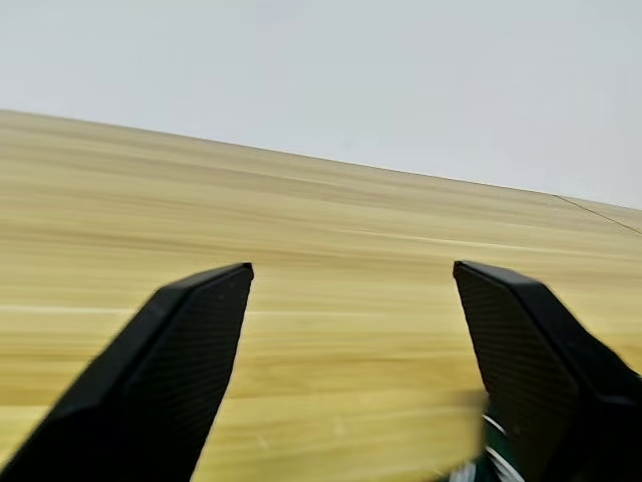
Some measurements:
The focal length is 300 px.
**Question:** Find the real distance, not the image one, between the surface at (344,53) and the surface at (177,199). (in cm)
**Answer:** Estimated: 41.2 centimeters.

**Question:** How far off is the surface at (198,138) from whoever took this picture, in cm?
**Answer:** The surface at (198,138) sits about 59.2 centimeters away.

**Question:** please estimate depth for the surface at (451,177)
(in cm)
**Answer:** Looks like 70.8 centimeters.

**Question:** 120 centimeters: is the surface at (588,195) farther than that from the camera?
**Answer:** No.

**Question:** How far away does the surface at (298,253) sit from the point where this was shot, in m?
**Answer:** Looks like 0.310 meters.

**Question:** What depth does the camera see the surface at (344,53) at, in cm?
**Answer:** Estimated at 55.1 centimeters.

